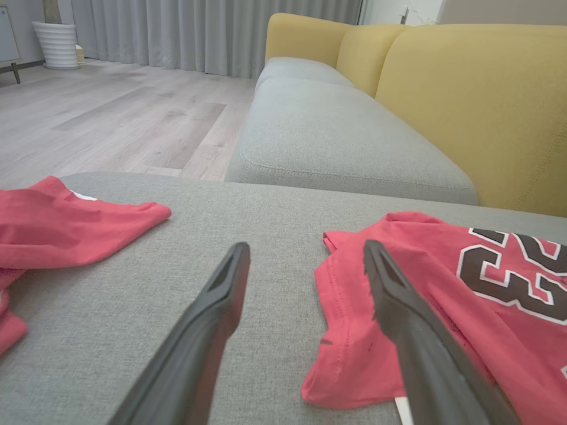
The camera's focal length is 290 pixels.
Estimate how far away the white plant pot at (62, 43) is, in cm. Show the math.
Physical size ≈ 28.3 cm
Endpoints: (41, 46), (75, 42)
Size in the image = sqrt((75 - 41)^2 + (46 - 42)^2) = 34 px
Depth = focal length * physical size / size in the image = 290 * 28.3 / 34 = 241.4 cm
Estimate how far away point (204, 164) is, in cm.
129.4
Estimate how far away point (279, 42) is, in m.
2.47
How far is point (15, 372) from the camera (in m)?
0.16
